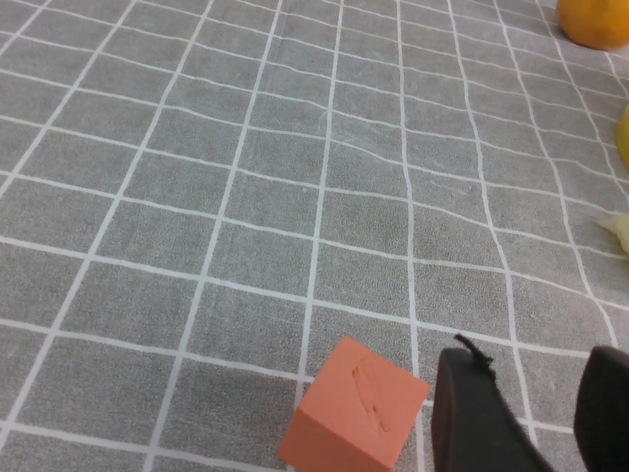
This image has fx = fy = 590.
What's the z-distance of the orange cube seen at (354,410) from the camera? 7.3 in
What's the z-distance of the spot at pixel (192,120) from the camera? 13.0 in
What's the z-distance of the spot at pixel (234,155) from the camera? 12.5 in
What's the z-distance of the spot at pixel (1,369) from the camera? 8.0 in
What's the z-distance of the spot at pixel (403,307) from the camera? 10.7 in
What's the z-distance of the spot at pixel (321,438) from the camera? 7.2 in
